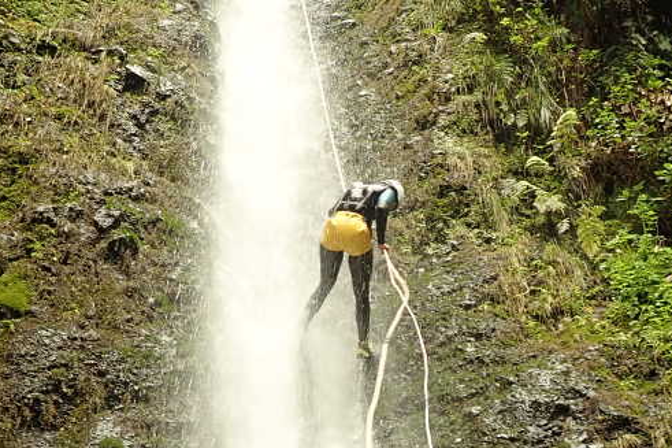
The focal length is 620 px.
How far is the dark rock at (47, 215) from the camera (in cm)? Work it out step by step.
Endpoints: (32, 216), (58, 216)
True span ≈ 26.5 cm
Span in pixels = 58 − 32 = 26 px
Distance from the camera = focal length × true span ÷ span in pixels = 620 × 26.5 ÷ 26 = 631.9 cm
